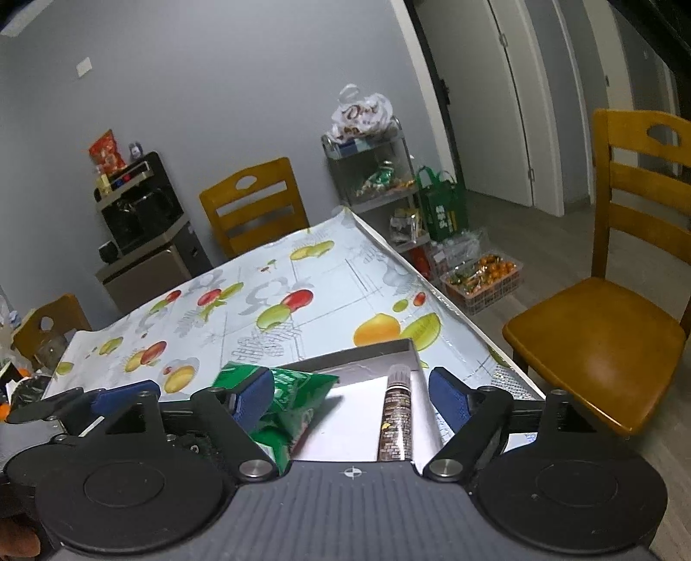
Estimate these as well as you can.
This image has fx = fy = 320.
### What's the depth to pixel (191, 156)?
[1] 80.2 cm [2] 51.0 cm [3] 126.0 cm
[3] 126.0 cm

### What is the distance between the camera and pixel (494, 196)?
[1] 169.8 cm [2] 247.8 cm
[2] 247.8 cm

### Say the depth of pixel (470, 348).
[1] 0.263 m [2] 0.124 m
[1] 0.263 m

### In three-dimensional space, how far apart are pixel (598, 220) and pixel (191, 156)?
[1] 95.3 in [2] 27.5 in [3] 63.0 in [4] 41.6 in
[3] 63.0 in

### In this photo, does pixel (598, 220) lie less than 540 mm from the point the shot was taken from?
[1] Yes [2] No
[2] No

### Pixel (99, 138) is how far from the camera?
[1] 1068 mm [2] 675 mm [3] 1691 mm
[1] 1068 mm

